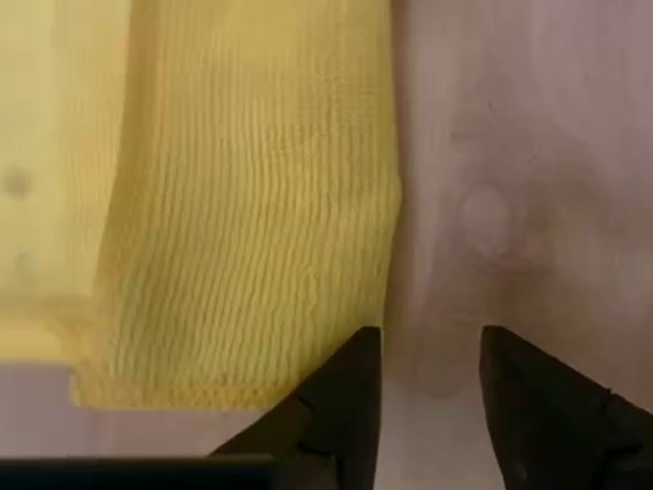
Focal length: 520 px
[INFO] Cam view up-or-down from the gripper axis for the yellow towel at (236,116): Up
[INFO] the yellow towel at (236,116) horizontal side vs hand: Left
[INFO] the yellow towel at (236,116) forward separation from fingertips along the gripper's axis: 2.4cm
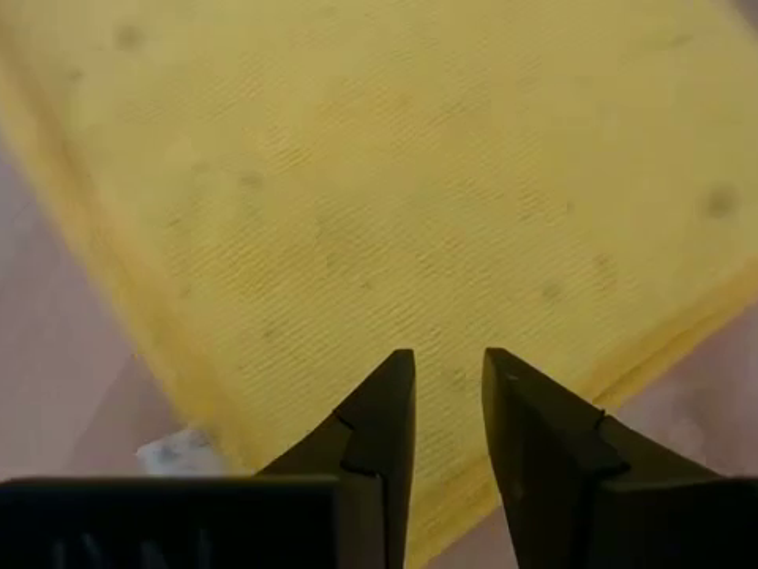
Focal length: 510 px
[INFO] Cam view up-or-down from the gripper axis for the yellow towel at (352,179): Up
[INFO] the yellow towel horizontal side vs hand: Left
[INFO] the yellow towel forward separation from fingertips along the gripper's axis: 5.7cm
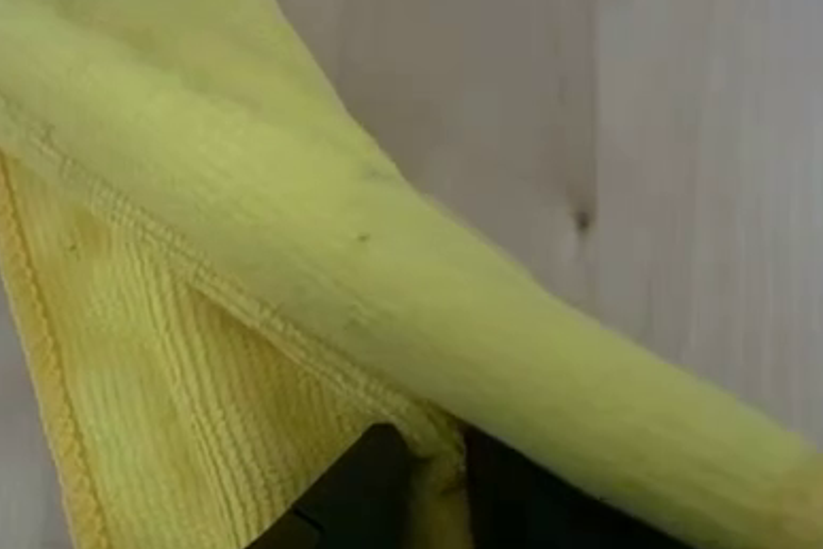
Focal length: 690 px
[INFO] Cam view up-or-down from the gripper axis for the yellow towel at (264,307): Up
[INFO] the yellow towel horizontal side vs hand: Left
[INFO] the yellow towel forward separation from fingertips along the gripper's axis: 0.8cm
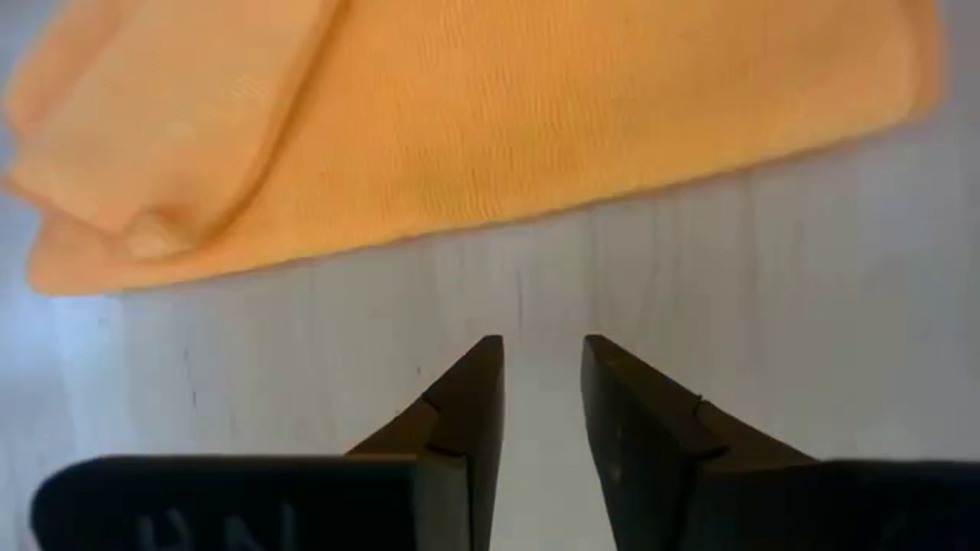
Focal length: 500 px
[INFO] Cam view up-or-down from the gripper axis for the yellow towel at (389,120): Up
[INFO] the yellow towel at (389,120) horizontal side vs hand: Left
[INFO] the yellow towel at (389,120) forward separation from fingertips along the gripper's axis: 6.2cm
